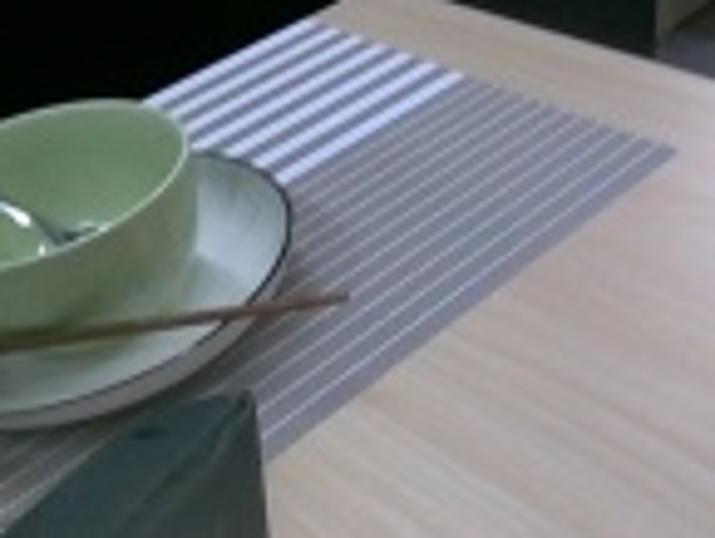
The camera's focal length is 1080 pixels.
The camera depth at the point at (x=396, y=7) is 722 mm.
Measured in 3D, the distance from the point at (x=673, y=525) to the point at (x=81, y=170) is 310 mm.
In camera coordinates, the point at (x=465, y=66) has a depth of 635 mm.
For the point at (x=81, y=170) versus the point at (x=673, y=525), closer to the camera is the point at (x=673, y=525).
For the point at (x=579, y=160) versus the point at (x=278, y=125), closer to the camera is the point at (x=579, y=160).
The distance between the lens and the point at (x=643, y=91) is 574 mm.
